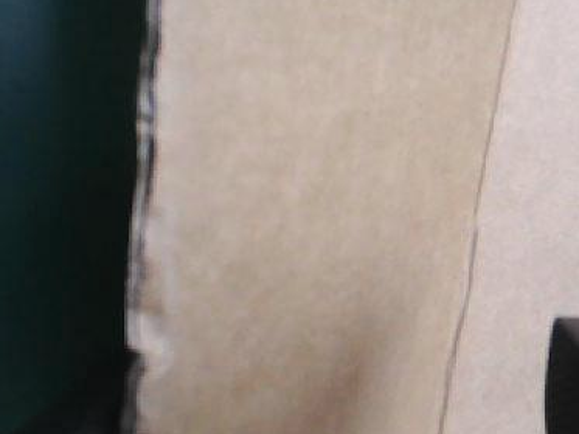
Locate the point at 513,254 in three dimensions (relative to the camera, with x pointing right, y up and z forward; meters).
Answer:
(0.050, -0.009, 0.170)

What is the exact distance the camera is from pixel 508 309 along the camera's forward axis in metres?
0.175

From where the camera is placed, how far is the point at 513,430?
189 mm

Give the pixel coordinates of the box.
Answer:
[331,124]

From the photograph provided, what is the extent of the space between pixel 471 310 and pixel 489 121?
0.144 feet

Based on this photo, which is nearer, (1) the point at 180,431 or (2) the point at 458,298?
(1) the point at 180,431

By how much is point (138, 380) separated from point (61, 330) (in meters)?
0.040

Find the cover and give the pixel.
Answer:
(322, 155)

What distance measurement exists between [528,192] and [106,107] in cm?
9.2

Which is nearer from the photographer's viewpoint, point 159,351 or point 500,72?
point 159,351

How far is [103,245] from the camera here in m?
0.133

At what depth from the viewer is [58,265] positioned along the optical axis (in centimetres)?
13.1

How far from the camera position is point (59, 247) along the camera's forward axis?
0.130 meters

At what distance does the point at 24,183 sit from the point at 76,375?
0.036 metres

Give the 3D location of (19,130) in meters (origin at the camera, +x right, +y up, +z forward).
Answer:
(-0.041, 0.013, 0.122)

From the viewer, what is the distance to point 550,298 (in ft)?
0.585

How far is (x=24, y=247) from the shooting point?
0.129 metres

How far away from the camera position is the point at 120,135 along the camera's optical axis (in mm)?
127
